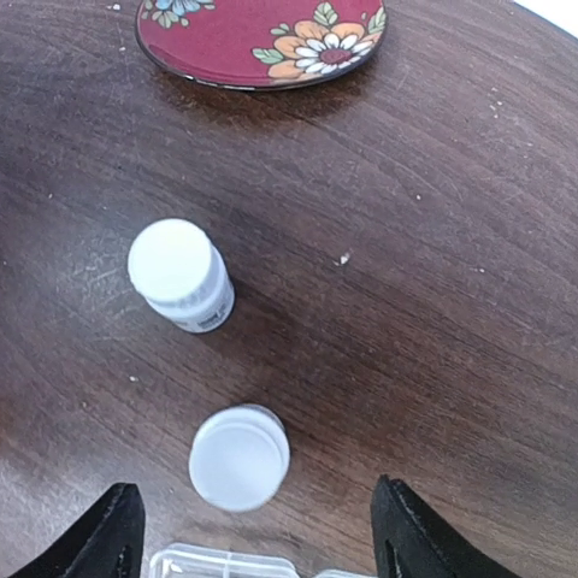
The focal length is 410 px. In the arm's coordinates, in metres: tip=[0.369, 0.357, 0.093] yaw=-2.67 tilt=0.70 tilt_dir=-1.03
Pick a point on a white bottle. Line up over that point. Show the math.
White bottle: at (176, 265)
Going straight down, the gripper lands at: (260, 489)
Gap right in the picture ~ -0.026 m
Gap up in the picture ~ 0.070 m
Picture right, in the arm's axes = (cos(yaw), sin(yaw)) = (cos(-2.67), sin(-2.67)) = (-0.891, -0.454)
Picture up, in the arm's axes = (-sin(yaw), cos(yaw)) = (0.454, -0.891)
Move = gap right * picture right + gap up * picture up = -0.026 * (-0.891, -0.454) + 0.070 * (0.454, -0.891) = (0.055, -0.051) m
New position = tip + move = (0.369, 0.357) + (0.055, -0.051) = (0.424, 0.306) m
Length of the move = sqrt(0.055**2 + (-0.051)**2) = 0.075 m
Already lined up (within 0.02 m)? 0.075 >= 0.02, so no
